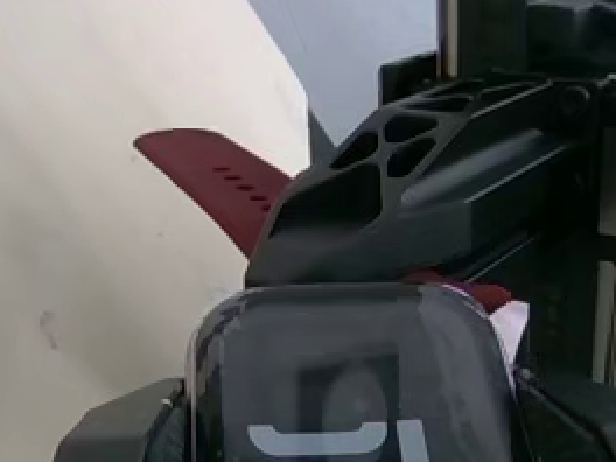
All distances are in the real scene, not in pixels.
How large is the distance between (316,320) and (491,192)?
39mm

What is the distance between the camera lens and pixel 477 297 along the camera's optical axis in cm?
11.2

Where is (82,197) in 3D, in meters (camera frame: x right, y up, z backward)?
(-0.059, 0.009, -0.241)

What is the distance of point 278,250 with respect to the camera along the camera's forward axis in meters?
0.119

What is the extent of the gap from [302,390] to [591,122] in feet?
0.266

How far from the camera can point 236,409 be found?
0.090 metres

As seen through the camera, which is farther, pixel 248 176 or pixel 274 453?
pixel 248 176

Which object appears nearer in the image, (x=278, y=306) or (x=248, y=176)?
(x=278, y=306)

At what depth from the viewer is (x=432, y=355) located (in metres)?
0.097

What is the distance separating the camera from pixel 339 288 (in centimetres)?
10.5

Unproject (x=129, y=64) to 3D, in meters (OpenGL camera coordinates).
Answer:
(-0.062, 0.057, -0.321)

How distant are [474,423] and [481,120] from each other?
56 millimetres

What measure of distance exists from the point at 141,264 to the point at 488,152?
0.138 meters

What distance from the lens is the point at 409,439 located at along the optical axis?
8.8cm

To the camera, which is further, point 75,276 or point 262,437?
point 75,276

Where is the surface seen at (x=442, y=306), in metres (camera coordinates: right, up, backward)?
(0.014, -0.008, -0.100)

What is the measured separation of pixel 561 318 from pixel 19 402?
104mm

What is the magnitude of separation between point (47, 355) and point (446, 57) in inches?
3.98

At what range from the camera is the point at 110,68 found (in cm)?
30.3

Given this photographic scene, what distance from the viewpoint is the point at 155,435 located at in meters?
0.085

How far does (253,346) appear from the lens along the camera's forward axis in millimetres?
97
